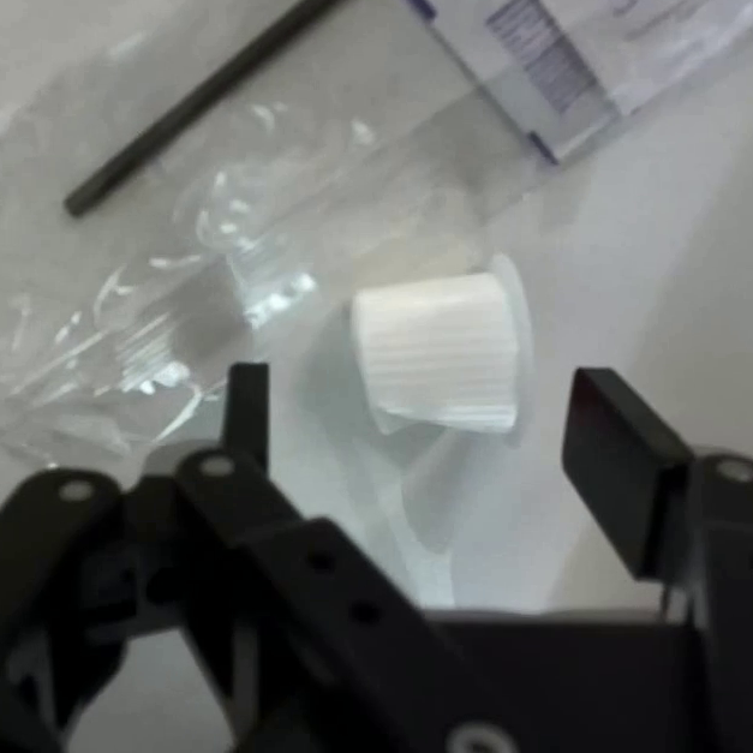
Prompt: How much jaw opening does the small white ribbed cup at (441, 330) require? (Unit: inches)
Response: 1.1

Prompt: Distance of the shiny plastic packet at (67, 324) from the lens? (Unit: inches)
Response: 6.2

